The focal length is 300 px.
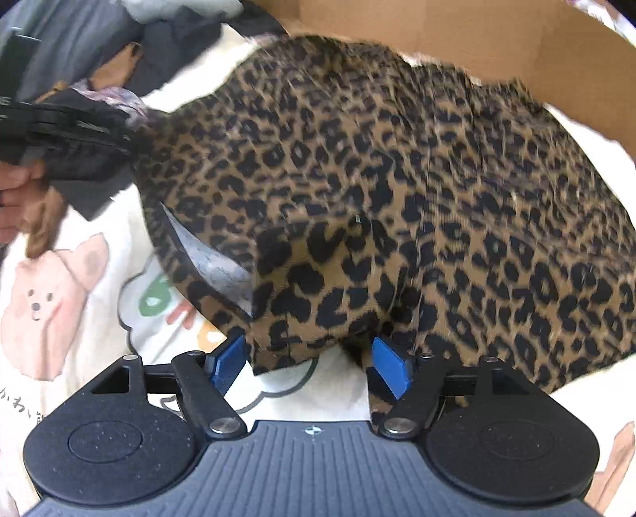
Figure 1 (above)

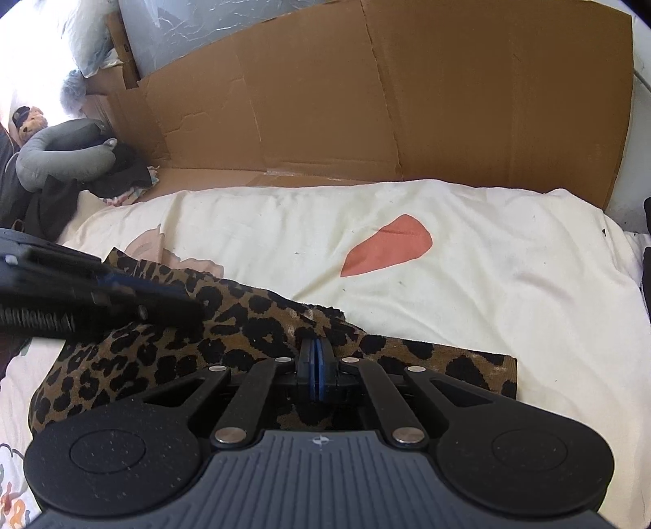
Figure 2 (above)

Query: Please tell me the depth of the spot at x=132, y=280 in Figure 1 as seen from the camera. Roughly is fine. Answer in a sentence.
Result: The camera sees the spot at x=132, y=280 in Figure 1 at a depth of 25 cm.
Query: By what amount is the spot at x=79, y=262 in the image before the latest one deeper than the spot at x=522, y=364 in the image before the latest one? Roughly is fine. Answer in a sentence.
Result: The range offset of the spot at x=79, y=262 in the image before the latest one beyond the spot at x=522, y=364 in the image before the latest one is 9 cm.
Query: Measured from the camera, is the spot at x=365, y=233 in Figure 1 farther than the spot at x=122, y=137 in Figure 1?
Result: Nope
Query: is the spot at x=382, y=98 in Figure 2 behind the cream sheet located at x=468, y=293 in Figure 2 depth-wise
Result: Yep
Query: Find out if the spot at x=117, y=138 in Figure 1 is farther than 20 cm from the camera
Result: Yep
